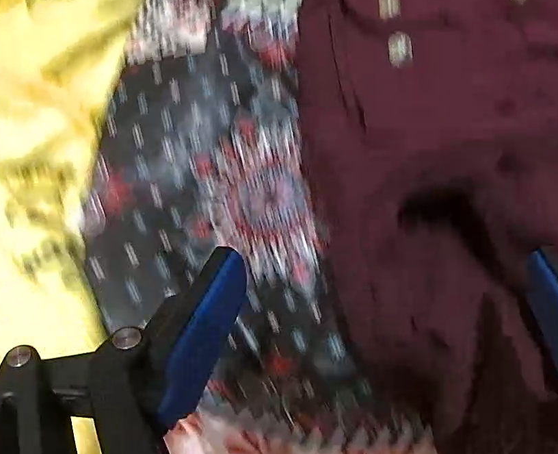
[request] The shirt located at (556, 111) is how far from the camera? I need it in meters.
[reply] 0.177 m
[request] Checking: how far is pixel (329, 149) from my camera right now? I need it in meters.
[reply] 0.204 m
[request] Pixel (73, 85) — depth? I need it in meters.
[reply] 0.248 m
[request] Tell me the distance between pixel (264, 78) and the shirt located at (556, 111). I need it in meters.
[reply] 0.177 m
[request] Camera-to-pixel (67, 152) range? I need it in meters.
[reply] 0.252 m
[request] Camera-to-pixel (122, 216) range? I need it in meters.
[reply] 0.236 m
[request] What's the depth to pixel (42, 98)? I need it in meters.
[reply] 0.241 m
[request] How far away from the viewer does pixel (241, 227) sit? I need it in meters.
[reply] 0.238 m
